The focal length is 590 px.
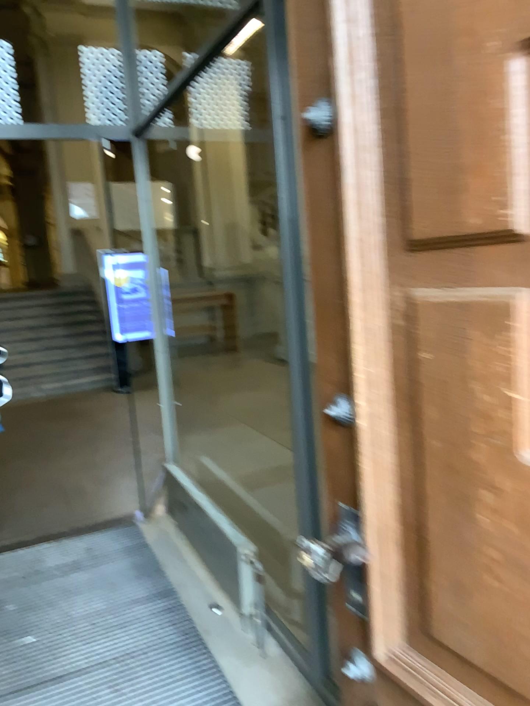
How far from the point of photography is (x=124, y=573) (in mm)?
3014

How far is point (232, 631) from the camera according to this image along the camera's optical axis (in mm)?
2449

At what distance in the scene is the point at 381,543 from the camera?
3.48 ft

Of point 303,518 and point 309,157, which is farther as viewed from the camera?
point 303,518

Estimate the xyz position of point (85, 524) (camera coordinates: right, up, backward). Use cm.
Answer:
(-112, -107, -366)

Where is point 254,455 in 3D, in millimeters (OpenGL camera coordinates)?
(-98, -843, -4777)

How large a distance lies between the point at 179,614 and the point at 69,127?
263 centimetres

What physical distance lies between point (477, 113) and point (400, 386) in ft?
1.39

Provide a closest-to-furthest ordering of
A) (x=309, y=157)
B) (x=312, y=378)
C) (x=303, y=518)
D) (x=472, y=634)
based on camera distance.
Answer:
(x=472, y=634) → (x=309, y=157) → (x=312, y=378) → (x=303, y=518)

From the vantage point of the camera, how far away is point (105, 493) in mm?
4125

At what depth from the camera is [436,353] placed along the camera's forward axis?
0.88m

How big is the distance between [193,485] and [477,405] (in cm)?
249

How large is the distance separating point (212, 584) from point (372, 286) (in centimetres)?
220

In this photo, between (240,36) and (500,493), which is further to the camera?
(240,36)

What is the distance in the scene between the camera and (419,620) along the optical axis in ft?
3.34

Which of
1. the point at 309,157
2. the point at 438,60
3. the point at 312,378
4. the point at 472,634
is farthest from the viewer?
the point at 312,378

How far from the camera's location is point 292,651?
7.45 ft

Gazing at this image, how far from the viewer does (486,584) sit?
0.86 metres

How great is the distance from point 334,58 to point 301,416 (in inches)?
47.2

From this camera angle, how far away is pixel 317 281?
1.11 metres

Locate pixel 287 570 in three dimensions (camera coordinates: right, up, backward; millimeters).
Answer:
(90, -938, -2518)

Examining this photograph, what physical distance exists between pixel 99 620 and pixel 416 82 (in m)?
2.57
